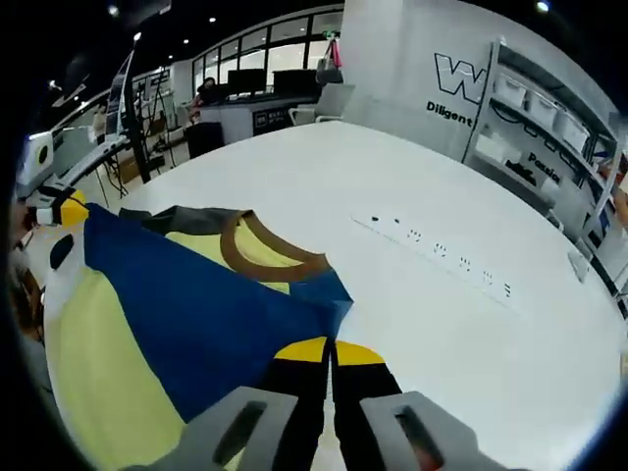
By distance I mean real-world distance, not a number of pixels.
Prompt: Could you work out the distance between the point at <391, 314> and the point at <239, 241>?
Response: 18.0 centimetres.

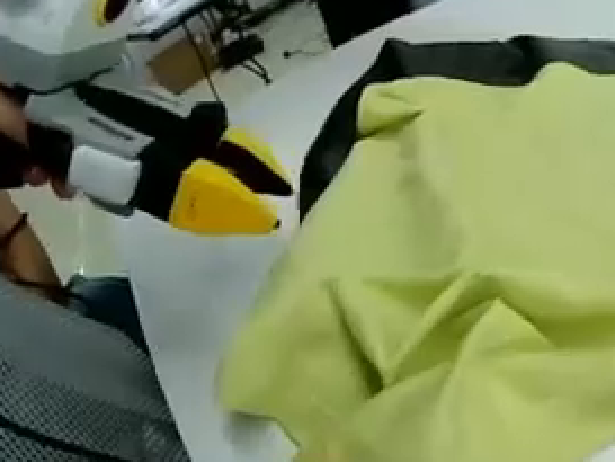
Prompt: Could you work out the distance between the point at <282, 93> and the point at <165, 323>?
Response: 26.8 centimetres.

